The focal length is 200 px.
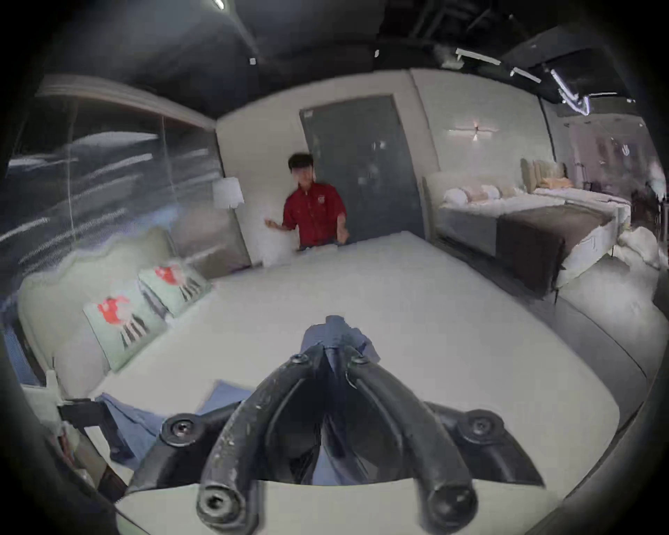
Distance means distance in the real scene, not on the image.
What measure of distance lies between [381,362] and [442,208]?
2.554 meters

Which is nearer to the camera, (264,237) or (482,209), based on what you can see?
(482,209)

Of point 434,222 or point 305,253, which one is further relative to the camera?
point 434,222

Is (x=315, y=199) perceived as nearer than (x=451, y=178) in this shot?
Yes

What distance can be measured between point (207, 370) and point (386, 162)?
9.827 ft

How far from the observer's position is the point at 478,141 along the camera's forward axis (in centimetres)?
224.7

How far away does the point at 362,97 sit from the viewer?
220.2 cm

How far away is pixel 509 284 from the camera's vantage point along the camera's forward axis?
1.206 m

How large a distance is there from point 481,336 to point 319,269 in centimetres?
84.0

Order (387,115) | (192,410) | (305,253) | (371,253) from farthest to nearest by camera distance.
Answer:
(387,115) → (305,253) → (371,253) → (192,410)

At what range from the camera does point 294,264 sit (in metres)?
1.283

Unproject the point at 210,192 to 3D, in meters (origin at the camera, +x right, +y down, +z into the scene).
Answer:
(-1.689, -1.025, 2.244)

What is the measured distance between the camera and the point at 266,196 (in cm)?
272.9

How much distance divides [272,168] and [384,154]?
164.2 centimetres

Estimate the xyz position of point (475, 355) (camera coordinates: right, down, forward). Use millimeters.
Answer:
(285, 177, 308)

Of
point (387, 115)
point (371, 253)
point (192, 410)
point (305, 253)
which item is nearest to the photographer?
point (192, 410)

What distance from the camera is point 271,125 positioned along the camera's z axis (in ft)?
7.832

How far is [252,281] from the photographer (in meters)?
1.190

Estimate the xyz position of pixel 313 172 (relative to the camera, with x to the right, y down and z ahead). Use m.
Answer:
(-0.170, -0.767, 1.468)

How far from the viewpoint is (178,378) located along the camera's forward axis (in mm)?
418

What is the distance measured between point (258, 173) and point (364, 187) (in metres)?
1.595

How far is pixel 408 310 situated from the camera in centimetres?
52.1

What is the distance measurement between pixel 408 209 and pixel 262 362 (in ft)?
9.446
